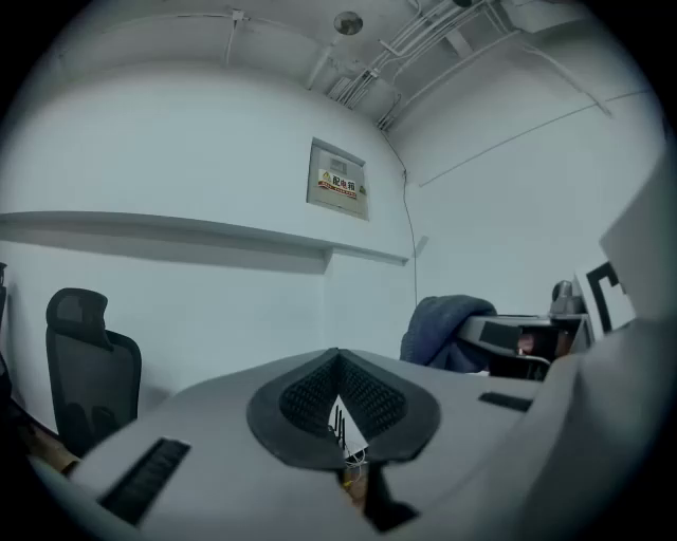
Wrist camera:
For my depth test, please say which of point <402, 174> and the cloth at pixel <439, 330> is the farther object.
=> Point <402, 174> is deeper.
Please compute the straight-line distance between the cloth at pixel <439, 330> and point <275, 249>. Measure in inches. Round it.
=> Straight line: 33 in.
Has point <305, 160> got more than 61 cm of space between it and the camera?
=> Yes
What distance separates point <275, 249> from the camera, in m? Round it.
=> Roughly 0.84 m from the viewpoint.
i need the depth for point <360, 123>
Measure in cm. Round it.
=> Approximately 139 cm.
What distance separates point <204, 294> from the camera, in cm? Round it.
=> Estimated at 61 cm.
